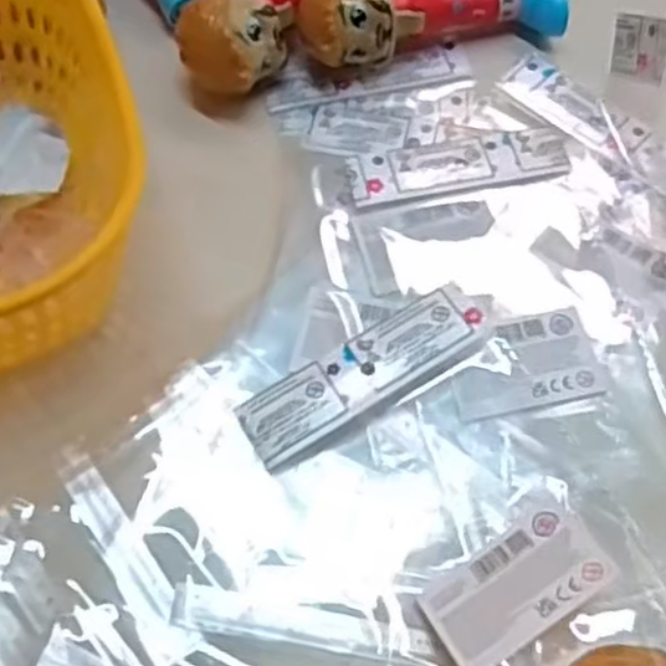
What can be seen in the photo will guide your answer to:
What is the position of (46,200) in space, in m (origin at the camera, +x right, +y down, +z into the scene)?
(-0.116, -0.054, 0.380)

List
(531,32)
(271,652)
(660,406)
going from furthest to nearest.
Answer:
1. (531,32)
2. (660,406)
3. (271,652)

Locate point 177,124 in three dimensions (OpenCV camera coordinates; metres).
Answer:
(-0.070, -0.095, 0.419)

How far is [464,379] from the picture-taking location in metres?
0.355

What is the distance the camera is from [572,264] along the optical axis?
0.382 metres

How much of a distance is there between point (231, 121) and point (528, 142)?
13.8 centimetres

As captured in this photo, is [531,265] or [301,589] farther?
[531,265]

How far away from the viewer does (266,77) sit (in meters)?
0.421

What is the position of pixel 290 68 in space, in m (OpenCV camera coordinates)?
(-0.020, -0.128, 0.440)

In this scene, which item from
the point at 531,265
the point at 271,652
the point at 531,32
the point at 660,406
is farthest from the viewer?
the point at 531,32

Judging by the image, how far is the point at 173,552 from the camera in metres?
0.329

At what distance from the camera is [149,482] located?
1.117 ft

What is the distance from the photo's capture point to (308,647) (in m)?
0.309

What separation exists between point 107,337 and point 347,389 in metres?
0.103

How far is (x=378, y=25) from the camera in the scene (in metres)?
0.408

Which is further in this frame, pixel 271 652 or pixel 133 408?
pixel 133 408

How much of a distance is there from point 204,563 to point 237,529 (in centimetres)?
1.6

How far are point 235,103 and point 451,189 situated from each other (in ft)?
0.372

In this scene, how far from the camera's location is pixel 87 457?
1.137 ft

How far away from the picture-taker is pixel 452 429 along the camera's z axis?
13.55 inches

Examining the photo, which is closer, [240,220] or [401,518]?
[401,518]

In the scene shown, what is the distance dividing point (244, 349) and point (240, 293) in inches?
1.13

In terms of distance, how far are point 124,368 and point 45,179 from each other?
0.086 meters
